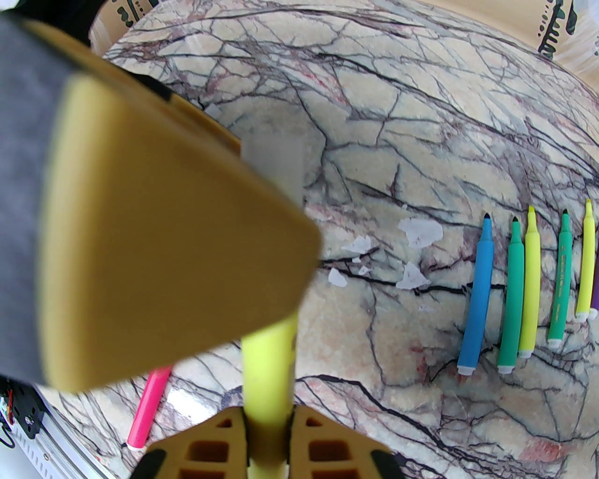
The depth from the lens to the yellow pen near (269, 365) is 74 mm.
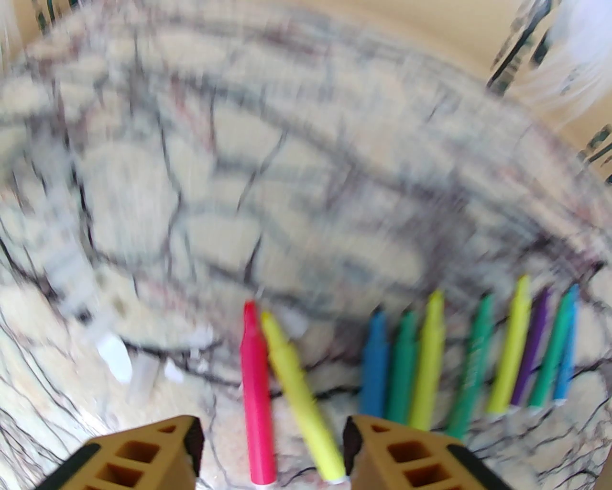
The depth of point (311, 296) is 206 mm.
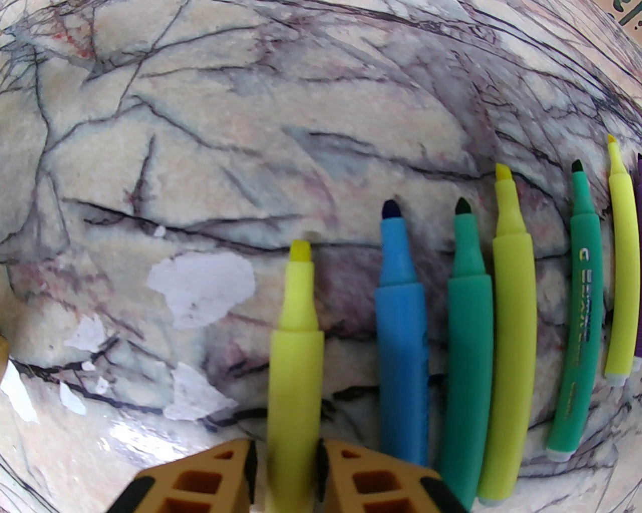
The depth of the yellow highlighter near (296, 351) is 86 mm.
